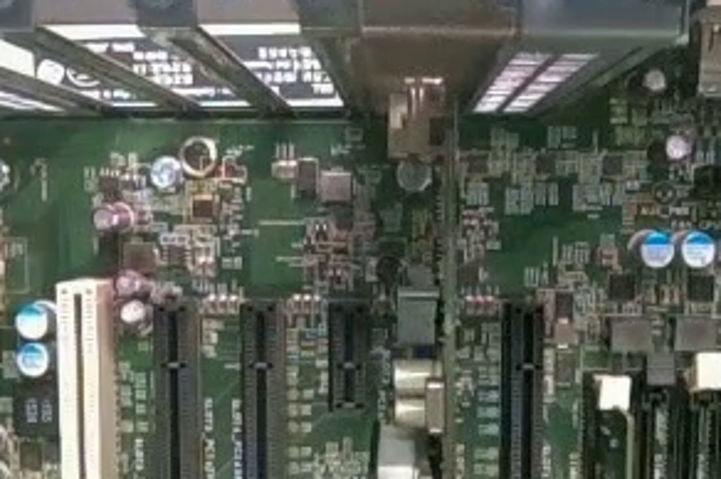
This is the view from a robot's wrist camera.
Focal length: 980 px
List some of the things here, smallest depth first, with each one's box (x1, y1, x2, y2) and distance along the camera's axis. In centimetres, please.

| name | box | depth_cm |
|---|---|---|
| blue silver capacitor | [679, 230, 719, 272] | 22.0 |
| blue silver capacitor | [635, 230, 677, 269] | 22.1 |
| blue silver capacitor | [15, 341, 54, 380] | 22.7 |
| black RAM slot | [326, 301, 373, 410] | 23.0 |

